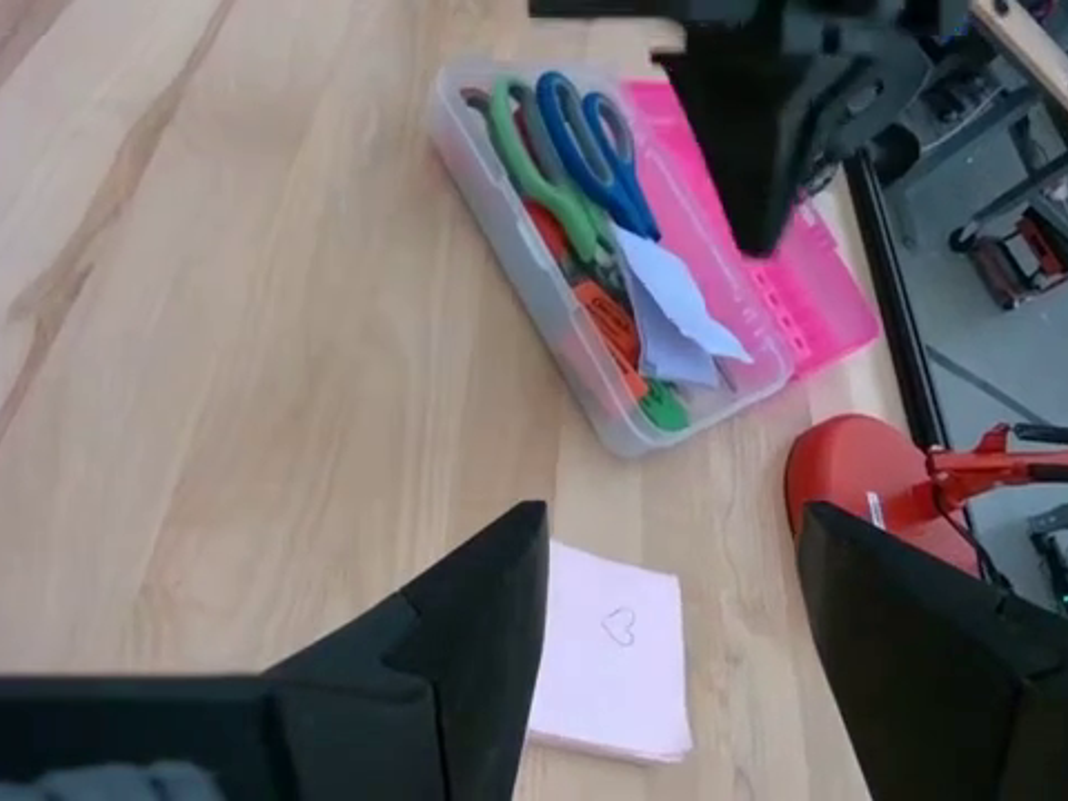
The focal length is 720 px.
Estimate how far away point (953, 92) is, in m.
3.763
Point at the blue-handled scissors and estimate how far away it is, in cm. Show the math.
Position in the image: (586, 125)
Endpoints: (559, 71), (640, 235)
Apparent size = sqrt((640 - 559)**2 + (235 - 71)**2) = 183 px
True size ~ 9.3 cm
Depth = focal length * true size / apparent size = 720 * 9.3 / 183 = 36.6 cm
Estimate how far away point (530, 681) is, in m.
0.093
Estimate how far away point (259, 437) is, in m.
0.248
